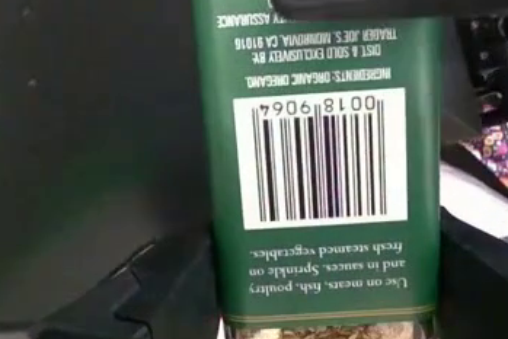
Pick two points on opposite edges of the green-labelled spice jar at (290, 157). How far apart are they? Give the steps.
Physical span ≈ 3.8 cm
Opposite edges: (210, 157), (438, 157)
Span in pixels = 438 - 210 = 228 px
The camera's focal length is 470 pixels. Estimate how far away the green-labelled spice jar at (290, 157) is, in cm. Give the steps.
Distance = focal length * physical span / span in pixels = 470 * 3.8 / 228 = 7.8 cm
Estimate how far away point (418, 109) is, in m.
0.076
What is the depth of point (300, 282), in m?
0.082
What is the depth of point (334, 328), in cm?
8.4
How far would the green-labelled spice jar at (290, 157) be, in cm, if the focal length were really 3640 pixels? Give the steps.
Distance = focal length * physical span / span in pixels = 3640 * 3.8 / 228 = 60.7 cm
